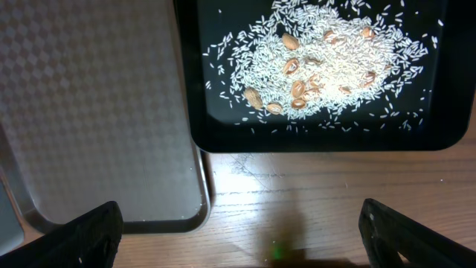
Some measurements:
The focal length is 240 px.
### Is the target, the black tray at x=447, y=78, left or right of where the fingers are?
right

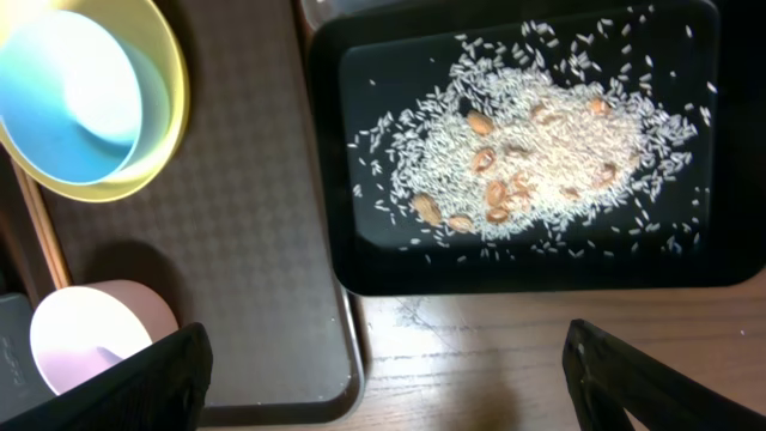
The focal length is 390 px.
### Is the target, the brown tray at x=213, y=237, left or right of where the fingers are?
left

